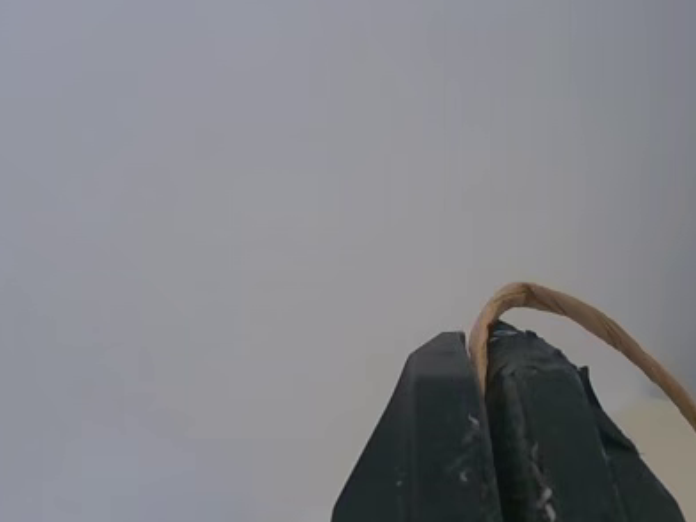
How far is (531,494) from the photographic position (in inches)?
2.40

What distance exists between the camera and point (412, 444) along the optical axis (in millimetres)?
66

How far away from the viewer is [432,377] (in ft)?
0.249

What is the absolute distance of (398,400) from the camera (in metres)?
0.076

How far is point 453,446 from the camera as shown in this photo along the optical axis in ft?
0.213

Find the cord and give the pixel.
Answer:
(675,387)

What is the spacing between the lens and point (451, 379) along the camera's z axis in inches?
2.95

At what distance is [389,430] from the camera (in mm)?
73

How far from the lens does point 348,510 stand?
0.213 ft
